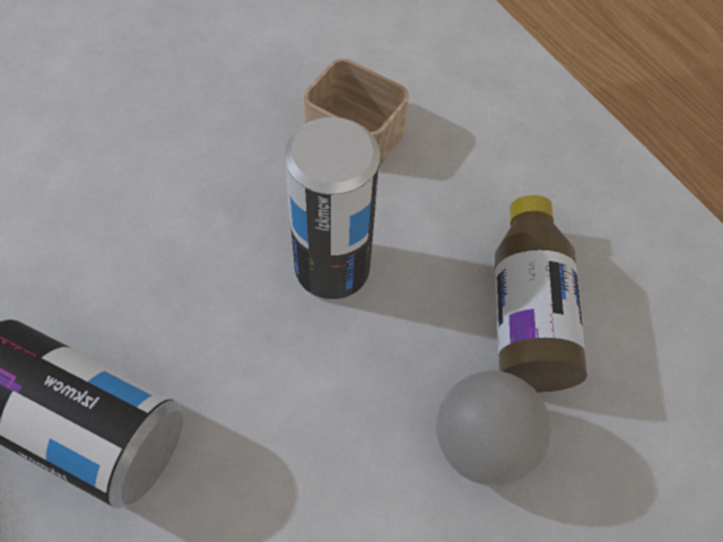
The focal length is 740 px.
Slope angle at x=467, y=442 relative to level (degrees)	50°
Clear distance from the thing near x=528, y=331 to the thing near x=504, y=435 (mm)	4 millimeters
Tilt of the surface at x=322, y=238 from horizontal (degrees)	90°
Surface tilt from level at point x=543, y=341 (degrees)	11°
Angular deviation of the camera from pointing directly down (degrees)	29°
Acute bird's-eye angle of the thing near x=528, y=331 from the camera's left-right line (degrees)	87°
